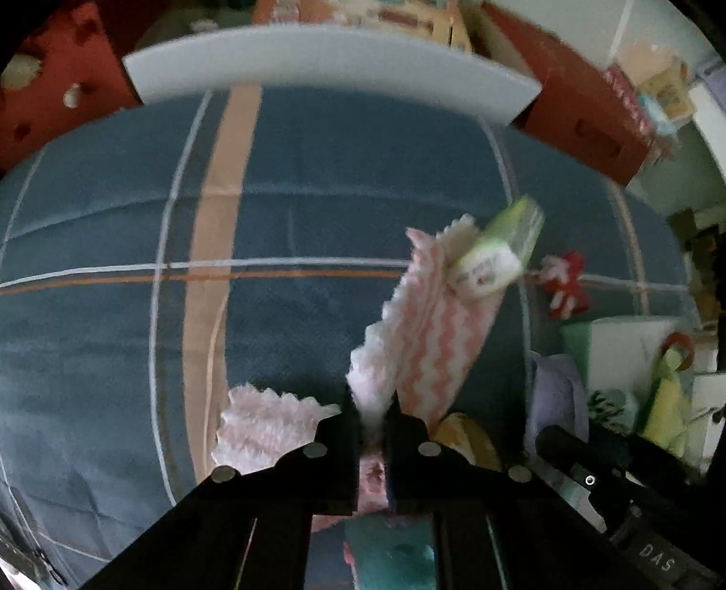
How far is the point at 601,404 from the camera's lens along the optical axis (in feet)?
0.499

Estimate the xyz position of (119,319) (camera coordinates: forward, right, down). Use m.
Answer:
(0.135, -0.149, 0.011)

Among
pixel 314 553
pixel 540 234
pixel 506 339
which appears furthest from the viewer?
pixel 540 234

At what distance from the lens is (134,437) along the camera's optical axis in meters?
0.122

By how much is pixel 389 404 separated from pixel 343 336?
0.234ft

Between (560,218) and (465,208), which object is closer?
(465,208)

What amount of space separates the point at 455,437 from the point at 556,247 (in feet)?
0.632

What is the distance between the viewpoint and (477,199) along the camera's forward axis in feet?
0.677

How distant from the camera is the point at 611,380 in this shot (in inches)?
6.70

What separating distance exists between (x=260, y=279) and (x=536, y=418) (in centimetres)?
17.1

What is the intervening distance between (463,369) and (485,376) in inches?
1.97

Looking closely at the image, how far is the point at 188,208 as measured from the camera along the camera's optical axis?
6.28 inches

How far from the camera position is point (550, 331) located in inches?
7.71

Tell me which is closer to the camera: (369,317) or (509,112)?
(369,317)

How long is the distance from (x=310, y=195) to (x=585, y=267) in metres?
0.251

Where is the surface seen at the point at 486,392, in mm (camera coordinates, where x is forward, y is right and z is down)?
(176, 82, 64)

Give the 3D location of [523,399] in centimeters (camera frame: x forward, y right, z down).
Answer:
(18.0, 11.6, 7.3)

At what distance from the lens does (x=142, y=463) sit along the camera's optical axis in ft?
0.395

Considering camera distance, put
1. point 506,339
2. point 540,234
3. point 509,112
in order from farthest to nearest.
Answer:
point 509,112
point 540,234
point 506,339

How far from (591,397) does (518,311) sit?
0.304 ft

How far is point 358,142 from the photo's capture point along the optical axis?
0.195 metres

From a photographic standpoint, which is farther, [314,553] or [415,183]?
[415,183]

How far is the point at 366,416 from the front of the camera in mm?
94
